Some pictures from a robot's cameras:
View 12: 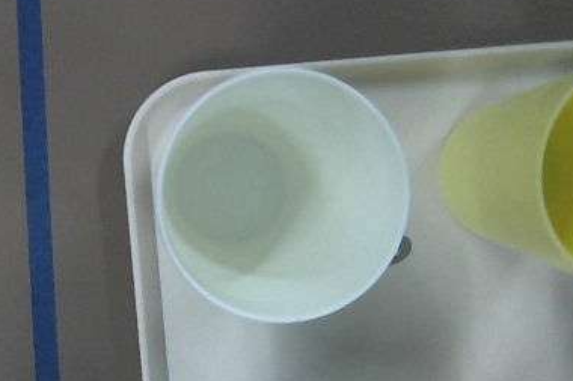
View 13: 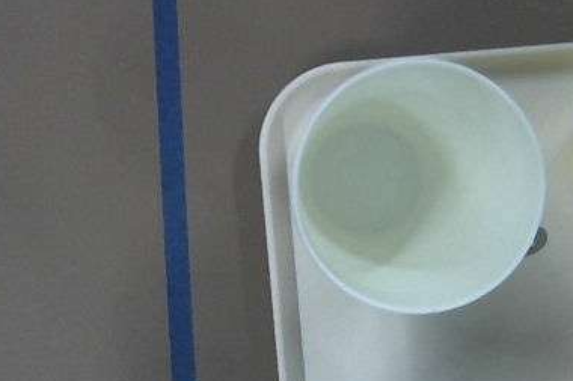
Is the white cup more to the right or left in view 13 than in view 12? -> right
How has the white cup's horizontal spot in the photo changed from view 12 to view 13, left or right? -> right
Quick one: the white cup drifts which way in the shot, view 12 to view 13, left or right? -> right
